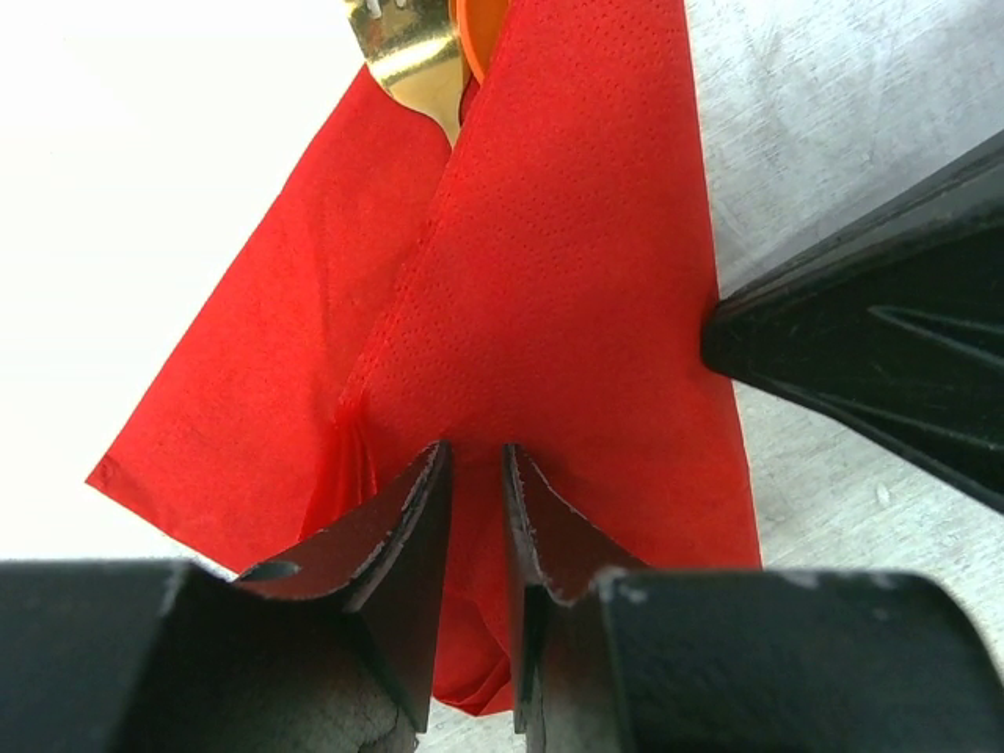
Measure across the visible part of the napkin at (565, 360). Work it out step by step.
True span ≈ 13.1 cm
Opposite edges: (290, 178), (747, 482)
Apparent span = √((747 - 290)² + (482 - 178)²) = 549 px
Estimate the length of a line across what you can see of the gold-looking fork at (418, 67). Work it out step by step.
True span ≈ 2.0 cm
Opposite edges: (375, 78), (463, 56)
Apparent span = √((463 - 375)² + (78 - 56)²) = 91 px
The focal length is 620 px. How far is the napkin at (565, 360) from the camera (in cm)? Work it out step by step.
Distance from the camera = focal length · true span / apparent span = 620 · 13.1 / 549 = 14.8 cm
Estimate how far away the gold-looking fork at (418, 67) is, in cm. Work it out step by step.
Distance from the camera = focal length · true span / apparent span = 620 · 2.0 / 91 = 13.6 cm
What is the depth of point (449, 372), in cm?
14.5
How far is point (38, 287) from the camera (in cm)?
14.4
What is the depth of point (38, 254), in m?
0.143
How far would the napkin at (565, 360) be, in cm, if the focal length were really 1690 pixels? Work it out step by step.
Distance from the camera = focal length · true span / apparent span = 1690 · 13.1 / 549 = 40.3 cm
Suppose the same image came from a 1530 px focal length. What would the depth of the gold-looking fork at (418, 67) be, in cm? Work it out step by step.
Distance from the camera = focal length · true span / apparent span = 1530 · 2.0 / 91 = 33.6 cm
